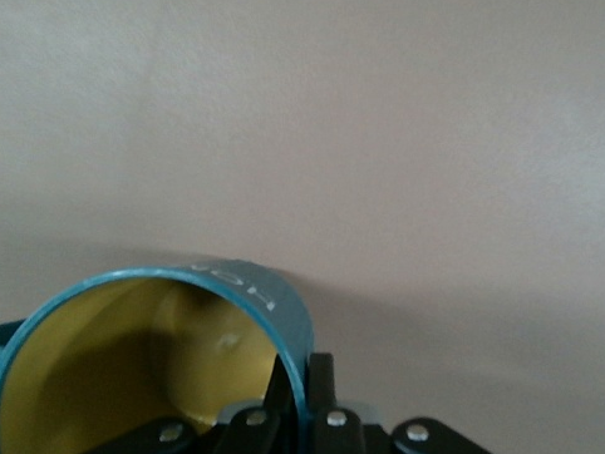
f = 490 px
est. distance the surface at (x=11, y=200) to the cup at (x=138, y=374): 11.1cm
the cup at (x=138, y=374) observed depth: 21.3cm
nearer item, the surface at (x=262, y=445) vs the surface at (x=183, y=208): the surface at (x=262, y=445)
estimated depth of the surface at (x=11, y=200): 24.8cm
depth to the surface at (x=65, y=36): 23.9cm
